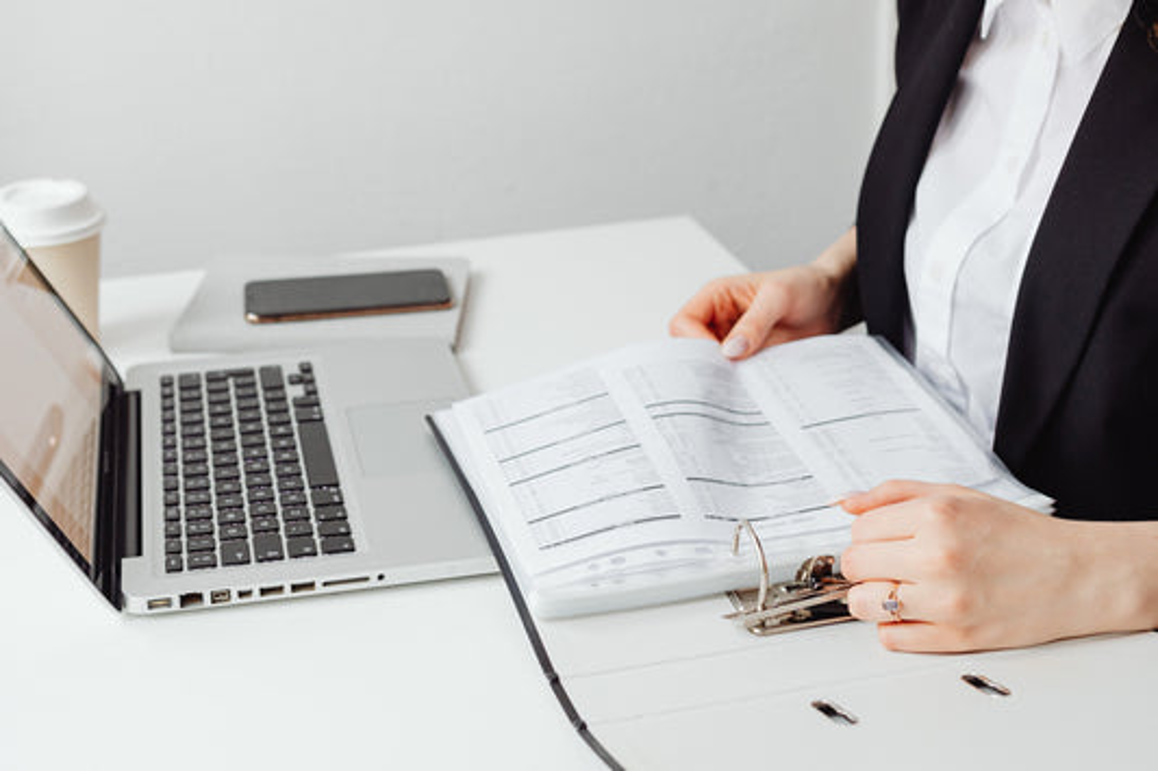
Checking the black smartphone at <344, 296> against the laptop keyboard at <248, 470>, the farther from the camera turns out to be the black smartphone.
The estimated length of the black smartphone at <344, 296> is 15.0 cm.
